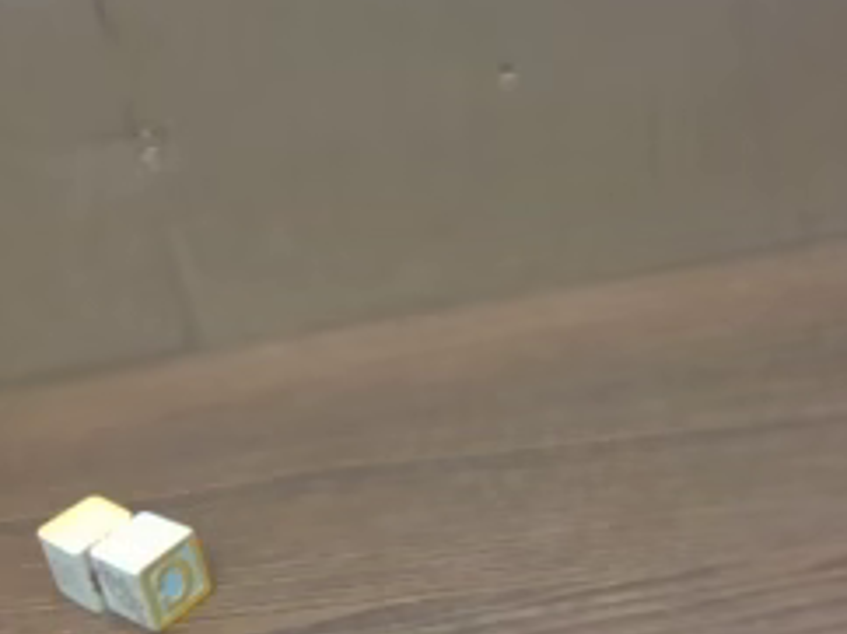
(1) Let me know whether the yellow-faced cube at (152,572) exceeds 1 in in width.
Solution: Yes.
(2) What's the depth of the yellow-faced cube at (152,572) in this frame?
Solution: Approx. 41.4 cm.
